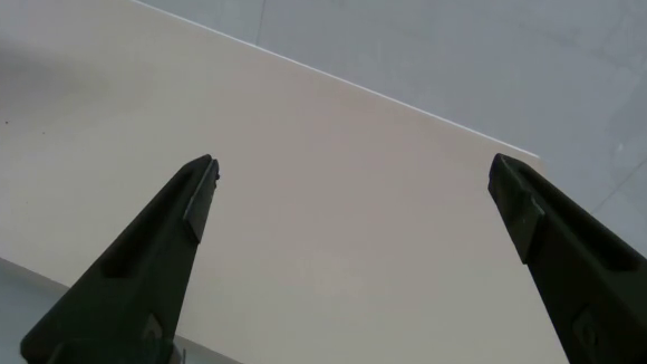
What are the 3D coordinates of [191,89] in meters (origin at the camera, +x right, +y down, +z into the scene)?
(-0.167, -0.117, 0.461)

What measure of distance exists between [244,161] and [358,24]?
392mm

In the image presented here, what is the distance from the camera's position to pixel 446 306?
13.14 inches

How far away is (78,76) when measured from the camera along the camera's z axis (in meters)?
0.434

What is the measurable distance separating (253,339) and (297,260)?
7.7cm

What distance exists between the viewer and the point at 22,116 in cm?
37.6

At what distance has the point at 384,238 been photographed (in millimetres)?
370

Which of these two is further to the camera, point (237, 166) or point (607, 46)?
point (607, 46)

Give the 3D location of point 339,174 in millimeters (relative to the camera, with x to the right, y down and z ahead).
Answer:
(18, -8, 415)

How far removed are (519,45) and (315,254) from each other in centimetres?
52.8

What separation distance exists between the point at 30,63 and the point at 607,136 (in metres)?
0.906

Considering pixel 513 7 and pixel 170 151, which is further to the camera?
pixel 513 7

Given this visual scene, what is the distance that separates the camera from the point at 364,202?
395mm

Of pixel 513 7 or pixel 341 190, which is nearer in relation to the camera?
pixel 341 190

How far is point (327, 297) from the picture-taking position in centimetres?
31.6

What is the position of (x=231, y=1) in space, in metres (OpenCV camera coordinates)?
(-0.166, -0.324, 0.649)

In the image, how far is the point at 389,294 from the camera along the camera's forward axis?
329mm

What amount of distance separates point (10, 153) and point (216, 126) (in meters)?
0.191

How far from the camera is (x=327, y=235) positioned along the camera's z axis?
0.357m

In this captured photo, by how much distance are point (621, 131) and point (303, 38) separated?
1.981 ft

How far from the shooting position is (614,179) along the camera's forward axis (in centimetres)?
70.6
